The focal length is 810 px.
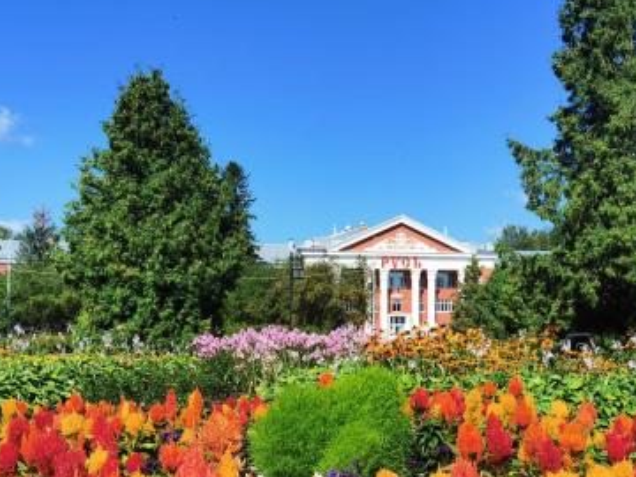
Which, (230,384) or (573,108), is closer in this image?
(230,384)

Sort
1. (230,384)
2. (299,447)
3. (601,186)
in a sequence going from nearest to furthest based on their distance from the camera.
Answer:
1. (299,447)
2. (230,384)
3. (601,186)

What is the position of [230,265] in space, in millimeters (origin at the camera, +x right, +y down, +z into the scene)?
(-1914, 608, 17687)

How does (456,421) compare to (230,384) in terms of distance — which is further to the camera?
(230,384)

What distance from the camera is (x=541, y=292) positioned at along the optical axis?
62.2 ft

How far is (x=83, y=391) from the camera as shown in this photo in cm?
983

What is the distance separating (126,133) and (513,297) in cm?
973

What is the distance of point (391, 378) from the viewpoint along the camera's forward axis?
16.1 feet

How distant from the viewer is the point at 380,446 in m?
4.43

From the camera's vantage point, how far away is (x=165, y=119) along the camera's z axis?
706 inches

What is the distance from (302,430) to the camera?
4537 millimetres

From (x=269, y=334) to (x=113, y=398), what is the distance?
283 centimetres

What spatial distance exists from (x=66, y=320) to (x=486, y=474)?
3923 centimetres

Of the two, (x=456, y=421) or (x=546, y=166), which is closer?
(x=456, y=421)

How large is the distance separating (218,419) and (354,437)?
4.18ft

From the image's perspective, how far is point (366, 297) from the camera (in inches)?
1372

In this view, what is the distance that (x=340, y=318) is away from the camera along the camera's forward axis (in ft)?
106

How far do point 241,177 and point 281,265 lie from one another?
10.2m

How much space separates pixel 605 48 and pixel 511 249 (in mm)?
5185

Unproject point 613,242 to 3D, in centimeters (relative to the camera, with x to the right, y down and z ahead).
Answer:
(627, 10, 1698)

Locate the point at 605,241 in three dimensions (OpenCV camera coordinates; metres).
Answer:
(6.09, 0.06, 17.01)

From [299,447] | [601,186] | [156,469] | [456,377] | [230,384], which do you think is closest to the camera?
[156,469]

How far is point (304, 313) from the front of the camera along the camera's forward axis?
31.3 meters
